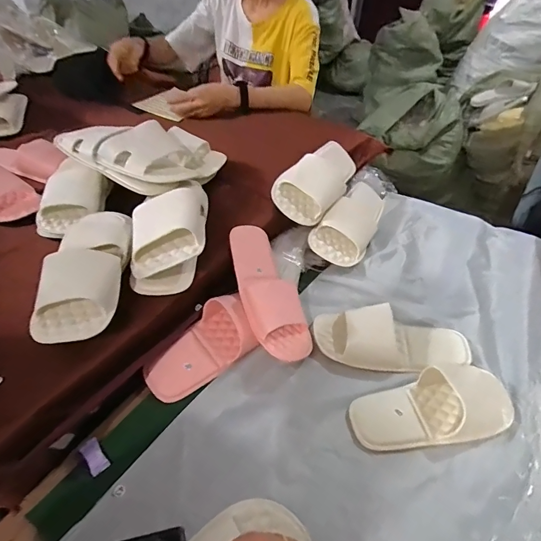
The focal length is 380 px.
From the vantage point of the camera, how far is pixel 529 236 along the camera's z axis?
82.3cm

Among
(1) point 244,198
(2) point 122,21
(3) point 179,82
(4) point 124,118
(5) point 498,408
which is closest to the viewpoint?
(5) point 498,408

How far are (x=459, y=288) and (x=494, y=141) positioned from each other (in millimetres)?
1351

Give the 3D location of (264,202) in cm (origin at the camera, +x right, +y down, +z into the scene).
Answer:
(-1.1, -12.4, 71.9)

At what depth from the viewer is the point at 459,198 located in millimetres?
2156

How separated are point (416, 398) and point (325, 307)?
0.206 m

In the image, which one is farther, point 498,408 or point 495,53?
point 495,53

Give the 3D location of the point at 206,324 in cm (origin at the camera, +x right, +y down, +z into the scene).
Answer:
(-9.9, 8.4, 58.7)

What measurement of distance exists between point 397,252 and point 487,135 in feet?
4.434

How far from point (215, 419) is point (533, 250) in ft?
2.324

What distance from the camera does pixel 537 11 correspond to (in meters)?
2.089

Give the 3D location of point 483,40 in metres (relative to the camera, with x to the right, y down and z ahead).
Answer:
(1.178, -1.265, 2.209)

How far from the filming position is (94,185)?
64.2 cm

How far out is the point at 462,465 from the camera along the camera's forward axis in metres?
0.467

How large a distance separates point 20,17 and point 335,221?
1.093 m

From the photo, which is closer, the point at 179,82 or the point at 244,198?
the point at 244,198

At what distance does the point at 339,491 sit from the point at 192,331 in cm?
29.3

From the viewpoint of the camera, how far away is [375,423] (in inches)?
19.98

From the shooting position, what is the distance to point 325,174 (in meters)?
0.697

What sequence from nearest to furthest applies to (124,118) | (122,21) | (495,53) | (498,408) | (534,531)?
1. (534,531)
2. (498,408)
3. (124,118)
4. (122,21)
5. (495,53)

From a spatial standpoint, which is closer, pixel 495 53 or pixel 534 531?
pixel 534 531

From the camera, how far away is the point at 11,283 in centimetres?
60.6

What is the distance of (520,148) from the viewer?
1.646 m
